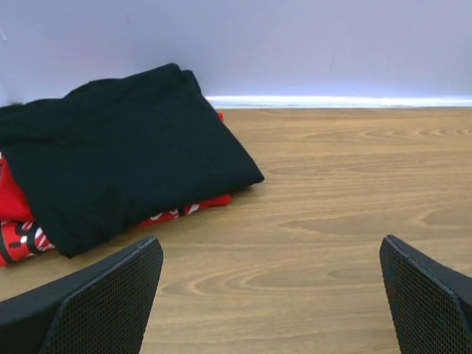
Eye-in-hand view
Does the width of the cloth at <120, 151> exceed 100 mm? yes
